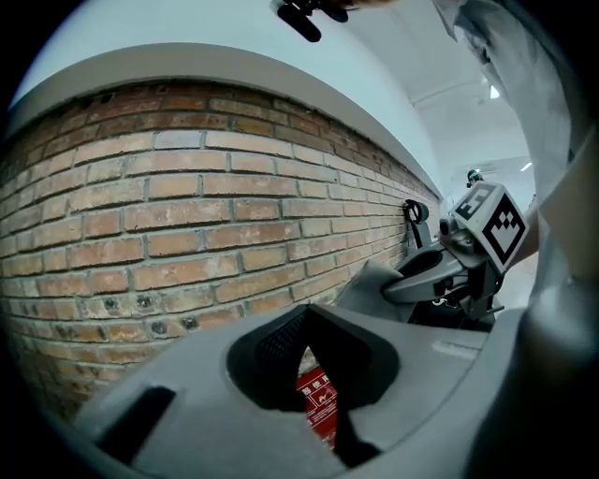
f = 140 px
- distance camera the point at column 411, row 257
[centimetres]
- 18.6 centimetres or so.
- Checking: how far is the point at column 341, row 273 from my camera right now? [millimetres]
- Around 479 millimetres.
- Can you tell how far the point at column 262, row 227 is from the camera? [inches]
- About 13.1 inches.
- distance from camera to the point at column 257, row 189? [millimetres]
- It's about 325 millimetres away.
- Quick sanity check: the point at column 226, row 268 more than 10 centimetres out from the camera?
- Yes.
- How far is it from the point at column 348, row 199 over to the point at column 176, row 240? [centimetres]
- 53.5 centimetres or so.
